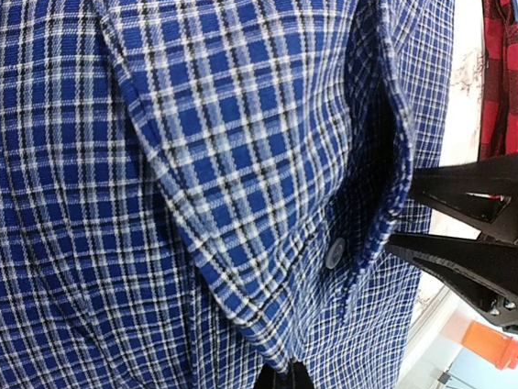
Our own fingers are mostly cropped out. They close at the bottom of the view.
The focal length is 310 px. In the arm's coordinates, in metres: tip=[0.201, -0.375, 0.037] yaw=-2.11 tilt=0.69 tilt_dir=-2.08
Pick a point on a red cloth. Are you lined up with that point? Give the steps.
Red cloth: pixel (502, 33)
Spot straight below the gripper: (253, 346)
Gap right in the picture ≈ 0.239 m
Gap up in the picture ≈ 0.145 m
Picture right, in the arm's axes = (cos(yaw), sin(yaw)) = (cos(-2.11), sin(-2.11)) = (-0.513, -0.858)
Picture up, in the arm's axes = (-sin(yaw), cos(yaw)) = (0.858, -0.513)
Move = gap right * picture right + gap up * picture up = 0.239 * (-0.513, -0.858) + 0.145 * (0.858, -0.513) = (0.002, -0.279) m
New position = tip + move = (0.201, -0.375) + (0.002, -0.279) = (0.203, -0.654) m
Distance to move = sqrt(0.002^2 + (-0.279)^2) = 0.279 m
Lined up (within 0.02 m)? 0.279 >= 0.02, so no
